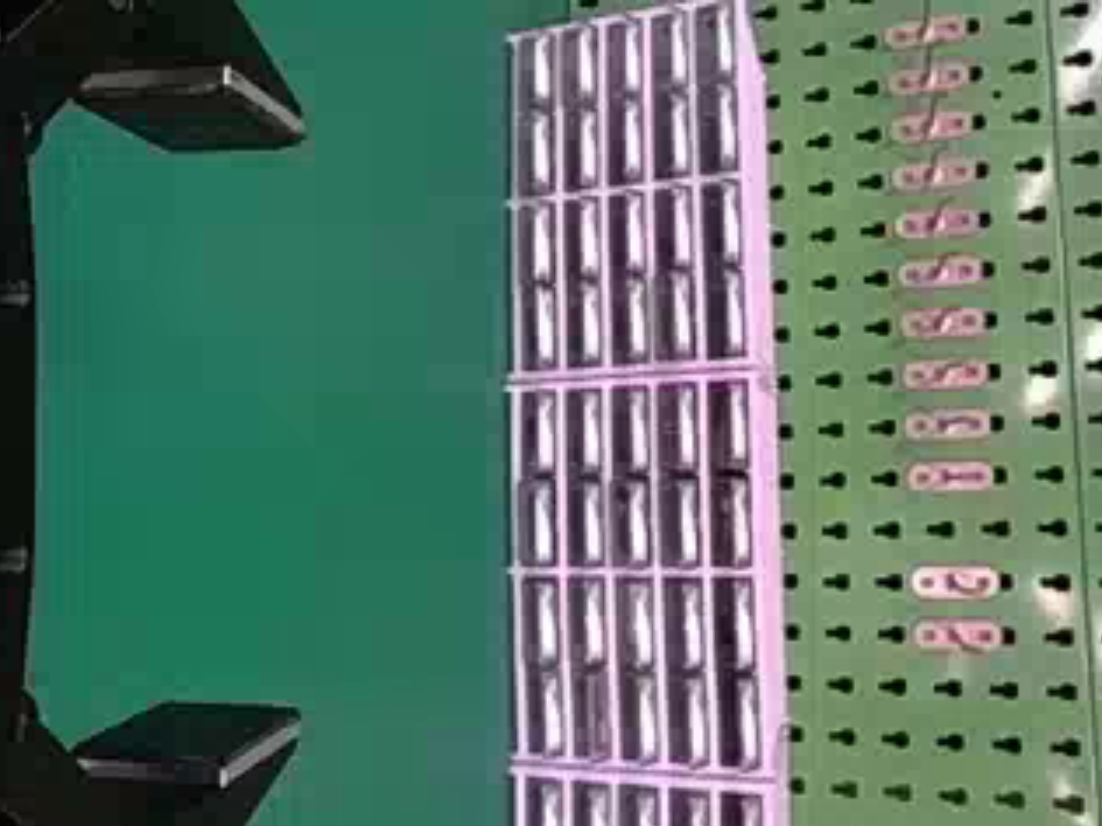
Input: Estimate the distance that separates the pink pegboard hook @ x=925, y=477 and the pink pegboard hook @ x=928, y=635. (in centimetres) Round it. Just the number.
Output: 15
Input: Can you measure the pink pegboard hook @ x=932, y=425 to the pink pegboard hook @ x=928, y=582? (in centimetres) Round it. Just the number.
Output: 15
